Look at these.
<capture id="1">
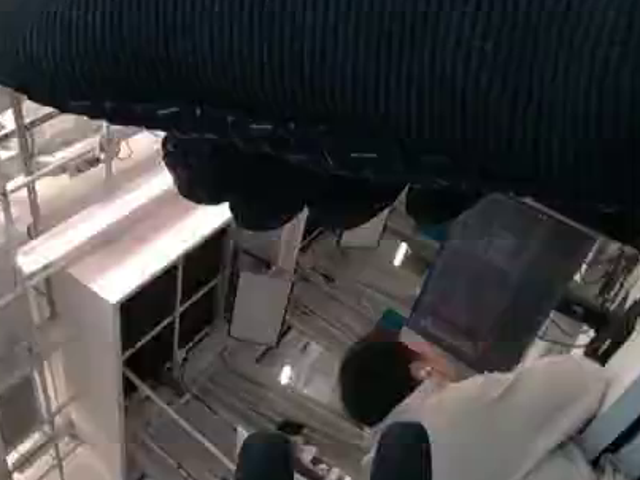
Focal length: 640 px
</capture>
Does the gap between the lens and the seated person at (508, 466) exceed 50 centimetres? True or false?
True
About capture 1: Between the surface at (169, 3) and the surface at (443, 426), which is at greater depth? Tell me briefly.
That's the surface at (443, 426).
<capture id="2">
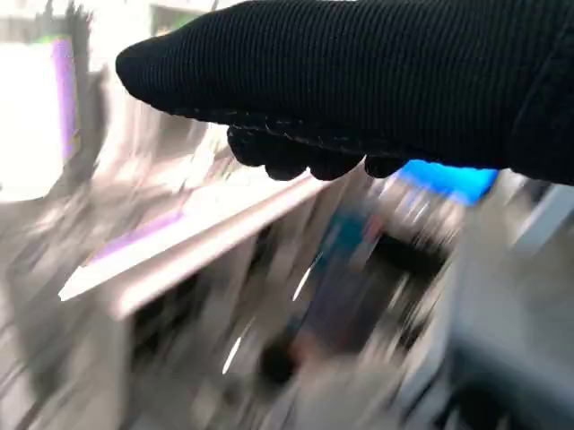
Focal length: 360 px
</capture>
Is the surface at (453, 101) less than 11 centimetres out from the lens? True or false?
True
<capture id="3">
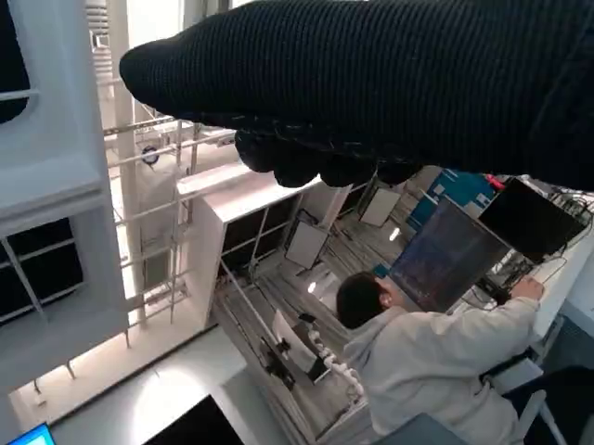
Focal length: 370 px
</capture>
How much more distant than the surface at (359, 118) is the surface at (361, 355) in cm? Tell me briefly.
Roughly 99.6 centimetres farther from the camera.
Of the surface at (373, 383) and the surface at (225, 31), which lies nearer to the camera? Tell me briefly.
It's the surface at (225, 31).
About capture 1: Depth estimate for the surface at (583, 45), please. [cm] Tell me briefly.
The surface at (583, 45) sits about 5.3 centimetres away.
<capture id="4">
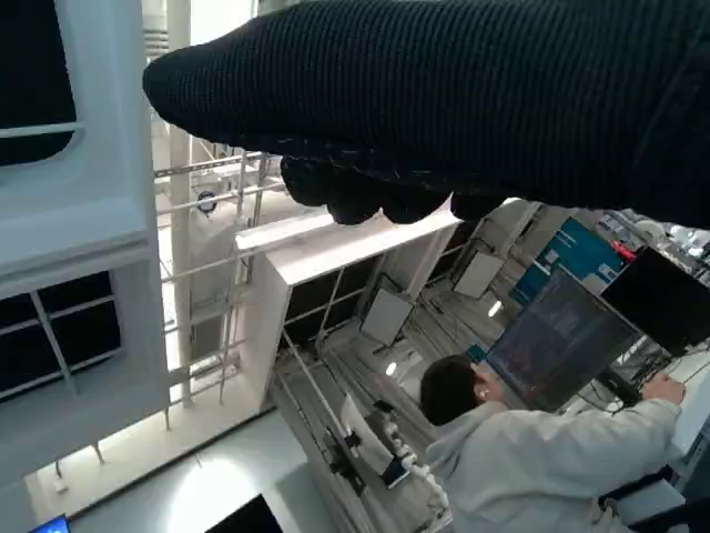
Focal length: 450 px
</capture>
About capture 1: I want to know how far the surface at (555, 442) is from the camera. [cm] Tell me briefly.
Around 85.3 centimetres.
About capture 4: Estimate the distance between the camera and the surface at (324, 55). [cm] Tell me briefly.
Somewhere near 6.5 centimetres.
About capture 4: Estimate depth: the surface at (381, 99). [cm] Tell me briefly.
It's 6.3 centimetres away.
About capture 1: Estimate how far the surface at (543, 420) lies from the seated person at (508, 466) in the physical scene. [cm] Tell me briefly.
I'd say 8.2 centimetres.
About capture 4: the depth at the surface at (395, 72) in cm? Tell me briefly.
It's about 6.1 centimetres away.
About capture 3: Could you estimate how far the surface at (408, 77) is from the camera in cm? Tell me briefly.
The camera is 5.5 centimetres from the surface at (408, 77).
